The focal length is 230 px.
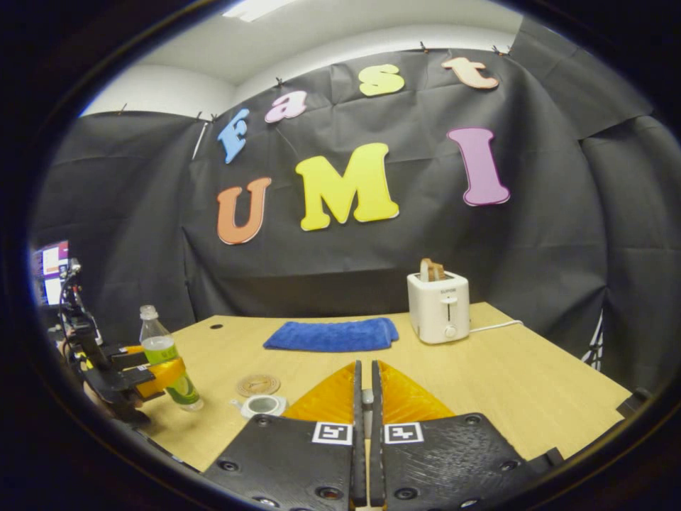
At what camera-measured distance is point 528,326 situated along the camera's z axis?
52.7 cm

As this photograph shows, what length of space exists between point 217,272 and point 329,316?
553 mm

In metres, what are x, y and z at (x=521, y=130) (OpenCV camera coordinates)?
(0.562, -0.491, 0.480)

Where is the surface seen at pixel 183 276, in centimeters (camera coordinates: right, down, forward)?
(-80.0, 9.4, 98.3)

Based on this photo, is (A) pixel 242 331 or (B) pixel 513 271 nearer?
(B) pixel 513 271

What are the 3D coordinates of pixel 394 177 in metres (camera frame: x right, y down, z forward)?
(0.161, -0.275, 0.672)

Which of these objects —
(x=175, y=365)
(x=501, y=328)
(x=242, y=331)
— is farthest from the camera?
(x=242, y=331)

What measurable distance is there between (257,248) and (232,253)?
139 mm

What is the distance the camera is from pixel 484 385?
0.830 ft

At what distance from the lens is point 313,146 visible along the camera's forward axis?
786mm

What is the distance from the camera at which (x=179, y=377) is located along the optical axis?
0.23m

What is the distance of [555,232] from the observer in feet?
1.54

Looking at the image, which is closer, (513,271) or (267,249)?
(513,271)

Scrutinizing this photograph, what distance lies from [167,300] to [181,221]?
1.483 feet

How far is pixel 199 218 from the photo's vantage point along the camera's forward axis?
0.97 metres

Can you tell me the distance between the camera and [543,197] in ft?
1.57

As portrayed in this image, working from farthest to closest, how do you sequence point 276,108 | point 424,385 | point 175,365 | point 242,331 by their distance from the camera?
point 276,108 → point 242,331 → point 424,385 → point 175,365

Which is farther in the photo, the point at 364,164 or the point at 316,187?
the point at 316,187

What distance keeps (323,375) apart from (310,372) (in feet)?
0.10

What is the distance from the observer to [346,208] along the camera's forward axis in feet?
2.43

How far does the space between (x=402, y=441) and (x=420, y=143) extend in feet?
2.58

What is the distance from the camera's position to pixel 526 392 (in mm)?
196

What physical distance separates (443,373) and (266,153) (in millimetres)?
1039
